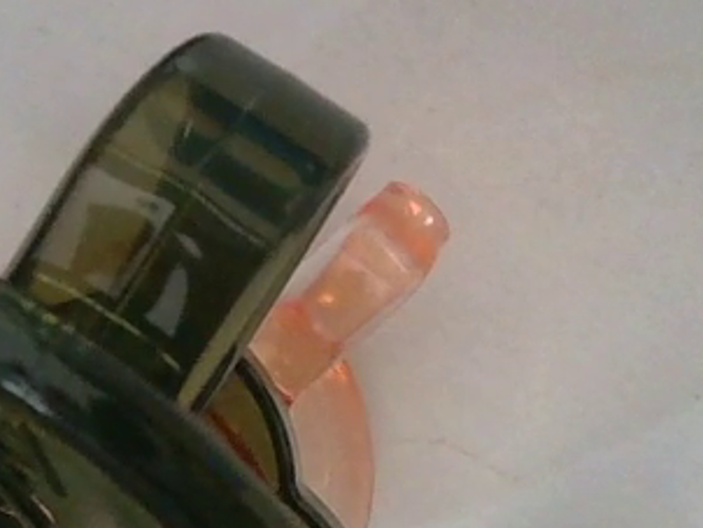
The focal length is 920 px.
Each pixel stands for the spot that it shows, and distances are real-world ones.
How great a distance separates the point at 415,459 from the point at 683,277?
2.71 inches

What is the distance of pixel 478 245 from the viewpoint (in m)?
0.208

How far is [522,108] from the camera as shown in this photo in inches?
8.20

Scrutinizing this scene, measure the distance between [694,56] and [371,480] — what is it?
0.371 feet

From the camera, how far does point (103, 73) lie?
0.205 m

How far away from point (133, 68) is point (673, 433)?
0.144m

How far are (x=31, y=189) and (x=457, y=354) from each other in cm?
10.3

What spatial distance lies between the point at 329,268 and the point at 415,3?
6.0 cm

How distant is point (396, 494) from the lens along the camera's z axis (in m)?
0.209

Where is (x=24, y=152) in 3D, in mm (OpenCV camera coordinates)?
(-75, -26, 204)

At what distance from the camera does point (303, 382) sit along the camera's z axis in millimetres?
200

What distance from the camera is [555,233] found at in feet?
0.686

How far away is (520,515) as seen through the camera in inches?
8.26

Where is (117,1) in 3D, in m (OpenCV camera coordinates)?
(-0.053, -0.059, 0.204)

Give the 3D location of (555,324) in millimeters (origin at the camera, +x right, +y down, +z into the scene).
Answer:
(43, 14, 209)

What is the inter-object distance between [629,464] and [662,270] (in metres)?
0.043

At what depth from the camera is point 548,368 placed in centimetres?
20.9

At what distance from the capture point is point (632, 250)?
0.688 ft
